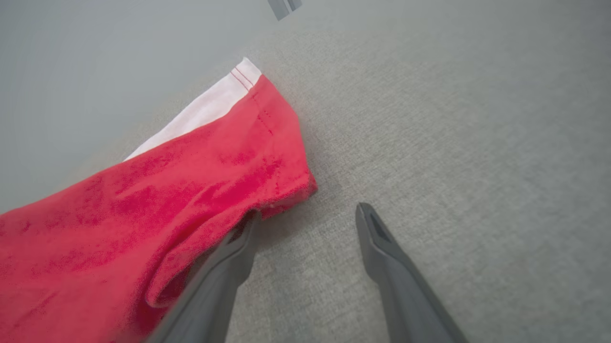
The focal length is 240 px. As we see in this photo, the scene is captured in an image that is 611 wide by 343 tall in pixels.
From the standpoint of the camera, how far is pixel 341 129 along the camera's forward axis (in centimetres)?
12.6

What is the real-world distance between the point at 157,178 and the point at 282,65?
0.132 m

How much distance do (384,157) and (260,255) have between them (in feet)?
0.234

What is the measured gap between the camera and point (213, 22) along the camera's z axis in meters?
0.507

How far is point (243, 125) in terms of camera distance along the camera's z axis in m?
0.147

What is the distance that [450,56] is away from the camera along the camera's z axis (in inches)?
4.81

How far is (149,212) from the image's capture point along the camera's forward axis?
0.137 m

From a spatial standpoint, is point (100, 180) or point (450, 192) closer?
point (450, 192)

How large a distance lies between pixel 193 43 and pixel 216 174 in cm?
54.0

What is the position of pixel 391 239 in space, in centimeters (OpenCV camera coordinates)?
(3.0, 1.7, 8.1)

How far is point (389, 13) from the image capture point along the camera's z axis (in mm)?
172

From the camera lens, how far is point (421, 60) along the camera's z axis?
0.424 ft

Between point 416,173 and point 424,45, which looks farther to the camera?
point 424,45

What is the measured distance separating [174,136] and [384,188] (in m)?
0.155

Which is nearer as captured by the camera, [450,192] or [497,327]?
[497,327]

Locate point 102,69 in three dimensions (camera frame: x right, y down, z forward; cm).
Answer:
(-43.9, -26.7, 49.7)

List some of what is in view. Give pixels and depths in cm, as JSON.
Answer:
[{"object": "shorts", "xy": [142, 200], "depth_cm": 14.1}]

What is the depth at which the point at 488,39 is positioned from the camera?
118 millimetres
